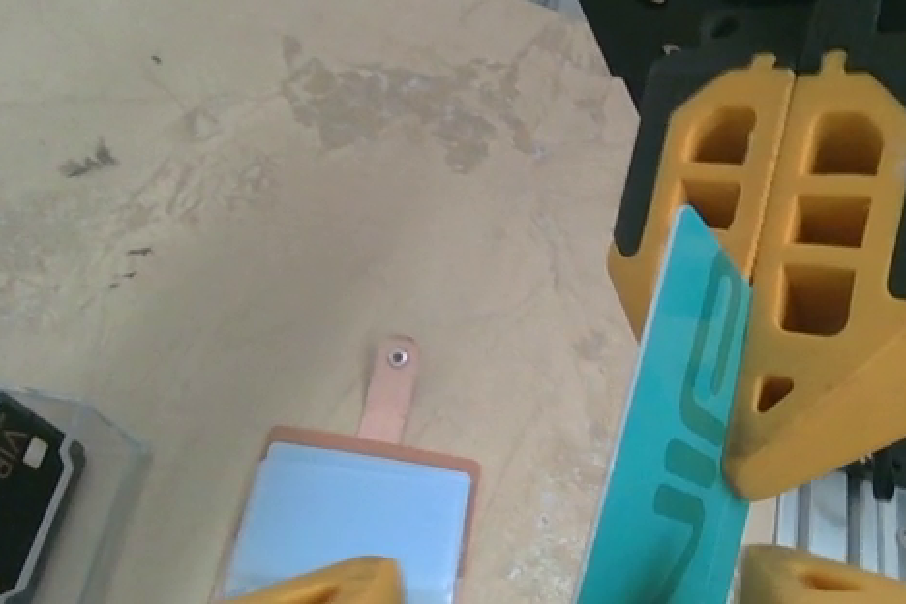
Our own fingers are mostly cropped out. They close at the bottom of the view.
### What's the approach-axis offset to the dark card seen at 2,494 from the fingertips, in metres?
~0.155 m

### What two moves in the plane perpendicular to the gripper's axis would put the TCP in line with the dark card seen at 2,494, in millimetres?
Left by 215 mm, then down by 120 mm

